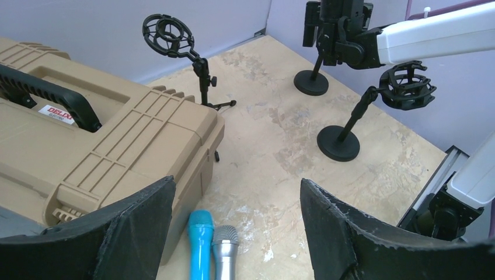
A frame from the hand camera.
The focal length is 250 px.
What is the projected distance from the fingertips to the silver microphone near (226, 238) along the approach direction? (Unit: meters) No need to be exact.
0.08 meters

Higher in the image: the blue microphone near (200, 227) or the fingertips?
The fingertips

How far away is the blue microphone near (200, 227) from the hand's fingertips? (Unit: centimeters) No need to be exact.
33 centimeters

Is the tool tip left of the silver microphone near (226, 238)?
No

